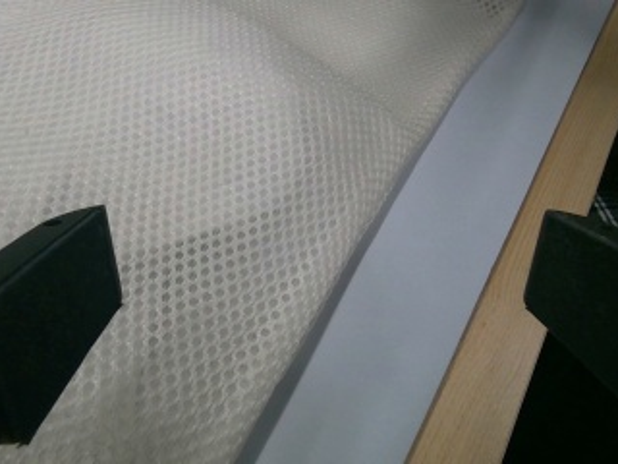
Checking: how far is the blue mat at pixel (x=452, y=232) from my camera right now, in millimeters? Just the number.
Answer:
177
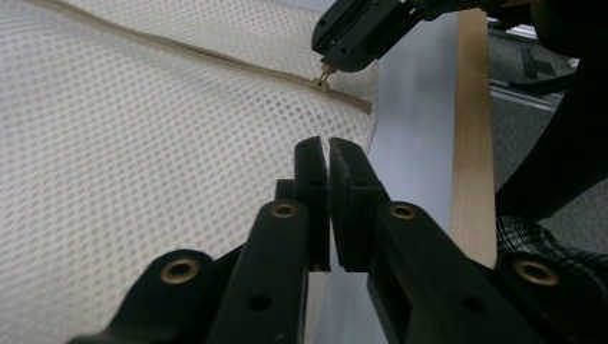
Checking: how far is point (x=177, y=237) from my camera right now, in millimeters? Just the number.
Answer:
120
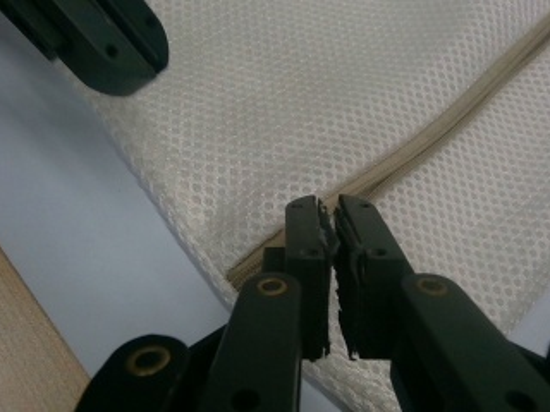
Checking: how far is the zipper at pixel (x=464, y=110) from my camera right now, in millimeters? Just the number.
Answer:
150
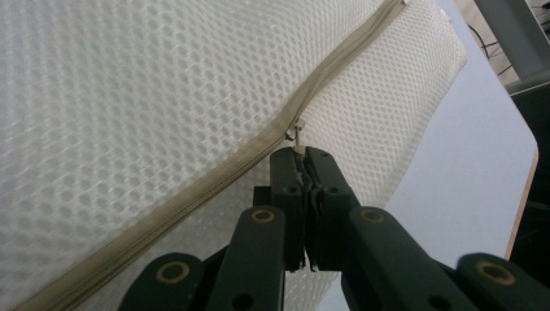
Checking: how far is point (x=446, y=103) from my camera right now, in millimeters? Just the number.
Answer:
210
